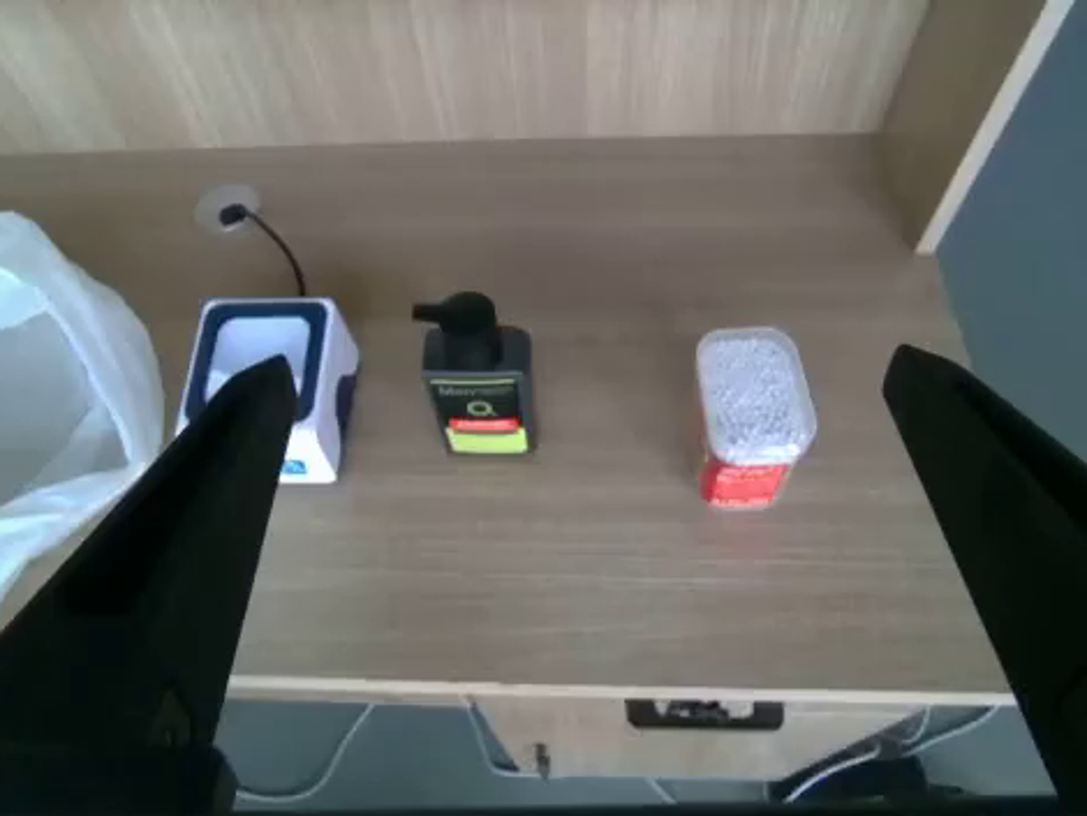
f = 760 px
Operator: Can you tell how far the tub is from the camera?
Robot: Around 43.4 centimetres
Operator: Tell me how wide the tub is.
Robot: Around 6.2 centimetres
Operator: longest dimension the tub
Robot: Around 11.0 centimetres
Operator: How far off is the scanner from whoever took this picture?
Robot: Around 46.8 centimetres
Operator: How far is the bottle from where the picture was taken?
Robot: Around 42.5 centimetres
